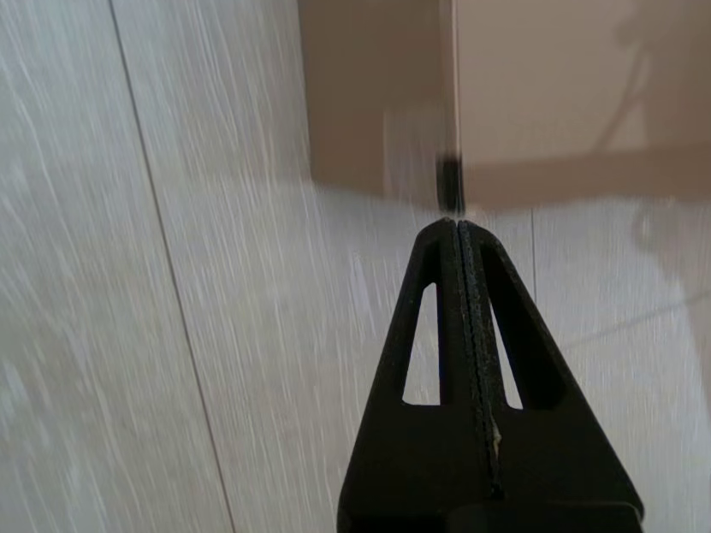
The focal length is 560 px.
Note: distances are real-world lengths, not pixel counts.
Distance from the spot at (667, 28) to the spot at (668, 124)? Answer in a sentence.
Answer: It comes to 5.4 cm.
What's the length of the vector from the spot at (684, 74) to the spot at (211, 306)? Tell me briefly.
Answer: Close to 29.7 cm.
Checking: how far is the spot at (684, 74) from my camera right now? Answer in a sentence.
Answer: Its depth is about 31.2 cm.
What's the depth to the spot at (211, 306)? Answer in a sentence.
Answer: I'd say 25.8 cm.
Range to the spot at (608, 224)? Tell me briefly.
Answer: 30.3 cm.
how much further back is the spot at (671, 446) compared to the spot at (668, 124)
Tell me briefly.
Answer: Something like 6.5 cm.
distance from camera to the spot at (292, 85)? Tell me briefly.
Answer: 24.9 cm from the camera.
